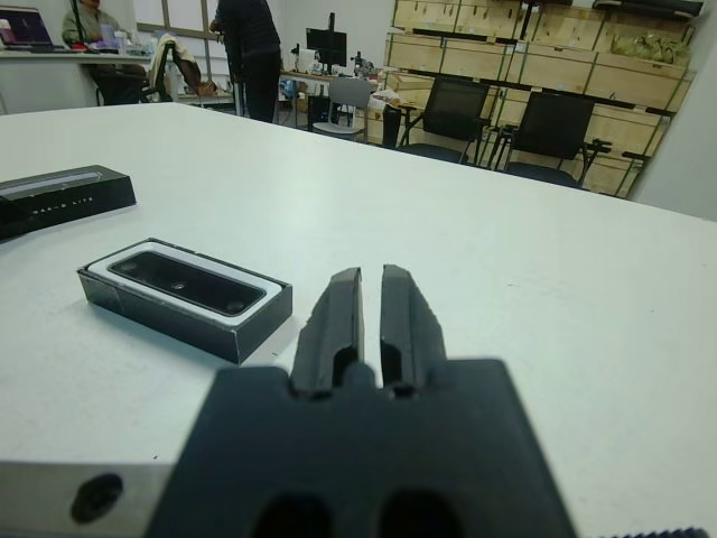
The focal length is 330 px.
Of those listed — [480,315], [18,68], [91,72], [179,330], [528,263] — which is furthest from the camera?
[91,72]

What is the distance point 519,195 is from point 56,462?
0.539m

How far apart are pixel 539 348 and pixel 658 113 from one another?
3.093 meters

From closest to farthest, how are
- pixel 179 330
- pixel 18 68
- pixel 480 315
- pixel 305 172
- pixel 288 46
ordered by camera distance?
pixel 179 330, pixel 480 315, pixel 305 172, pixel 18 68, pixel 288 46

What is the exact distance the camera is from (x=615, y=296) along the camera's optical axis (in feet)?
0.888

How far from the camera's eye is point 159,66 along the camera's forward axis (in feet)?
7.705

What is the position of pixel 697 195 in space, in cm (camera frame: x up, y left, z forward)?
(56.4, -200.7, 198.5)

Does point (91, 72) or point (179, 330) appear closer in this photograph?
point (179, 330)

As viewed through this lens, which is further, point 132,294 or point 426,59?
point 426,59

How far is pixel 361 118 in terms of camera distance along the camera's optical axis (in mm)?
3041

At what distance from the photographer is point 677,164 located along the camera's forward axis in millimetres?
2140

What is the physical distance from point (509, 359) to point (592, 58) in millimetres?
3073

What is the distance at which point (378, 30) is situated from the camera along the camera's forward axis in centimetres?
371.9

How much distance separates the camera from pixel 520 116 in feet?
8.631

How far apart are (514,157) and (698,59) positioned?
1.221 meters

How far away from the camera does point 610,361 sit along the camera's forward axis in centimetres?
20.2

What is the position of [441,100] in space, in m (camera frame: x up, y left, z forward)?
(1.508, -0.580, 2.674)

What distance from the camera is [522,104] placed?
259.5 centimetres

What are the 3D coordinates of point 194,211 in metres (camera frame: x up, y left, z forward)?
(0.071, 0.164, 0.311)

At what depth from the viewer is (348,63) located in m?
4.044

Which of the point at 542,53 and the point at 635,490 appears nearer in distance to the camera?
the point at 635,490

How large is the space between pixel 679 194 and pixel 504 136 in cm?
117.7

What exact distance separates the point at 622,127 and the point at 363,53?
2.919 m
